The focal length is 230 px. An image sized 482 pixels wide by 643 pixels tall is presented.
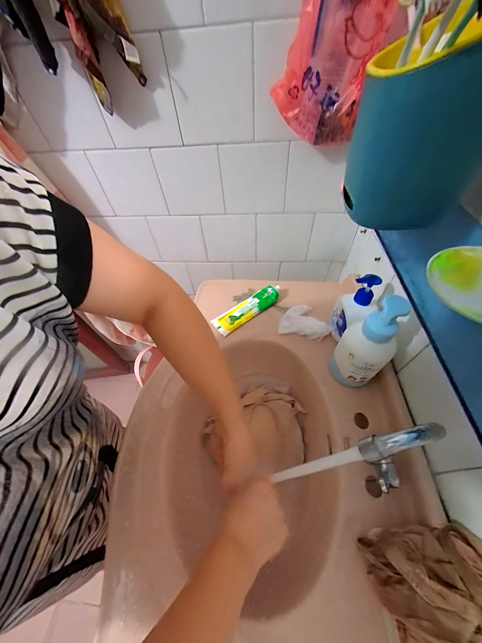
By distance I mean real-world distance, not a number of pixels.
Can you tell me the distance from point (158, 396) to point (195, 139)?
0.521 metres

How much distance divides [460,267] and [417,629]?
0.362 m

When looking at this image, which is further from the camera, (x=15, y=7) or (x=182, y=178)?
(x=182, y=178)

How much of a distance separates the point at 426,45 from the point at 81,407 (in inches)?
19.53

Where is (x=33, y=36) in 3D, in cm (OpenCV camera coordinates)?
(-30.5, -41.8, 33.1)

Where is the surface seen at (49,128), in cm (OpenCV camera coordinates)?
(-39.3, -39.5, 46.2)

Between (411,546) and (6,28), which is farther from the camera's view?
(6,28)

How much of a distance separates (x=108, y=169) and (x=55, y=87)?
0.136 m

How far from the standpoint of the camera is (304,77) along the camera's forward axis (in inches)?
13.78

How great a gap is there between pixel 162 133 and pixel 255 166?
7.80 inches

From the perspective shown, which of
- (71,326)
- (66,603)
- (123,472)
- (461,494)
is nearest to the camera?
(71,326)

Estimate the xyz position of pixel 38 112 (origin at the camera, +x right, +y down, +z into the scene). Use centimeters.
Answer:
(-39.8, -41.0, 44.3)

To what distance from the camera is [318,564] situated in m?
0.307

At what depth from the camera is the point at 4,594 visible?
0.531ft

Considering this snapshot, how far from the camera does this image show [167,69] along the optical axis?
38.5cm

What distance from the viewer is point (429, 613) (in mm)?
230

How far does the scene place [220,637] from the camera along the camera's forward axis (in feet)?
0.670

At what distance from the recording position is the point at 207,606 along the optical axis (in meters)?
0.221

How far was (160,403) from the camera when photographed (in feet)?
1.410

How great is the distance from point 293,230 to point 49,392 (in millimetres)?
606

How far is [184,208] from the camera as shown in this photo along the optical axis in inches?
22.66

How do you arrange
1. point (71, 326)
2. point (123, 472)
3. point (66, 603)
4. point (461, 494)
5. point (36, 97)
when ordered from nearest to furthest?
point (71, 326) → point (461, 494) → point (123, 472) → point (36, 97) → point (66, 603)

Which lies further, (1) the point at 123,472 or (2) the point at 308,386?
(2) the point at 308,386
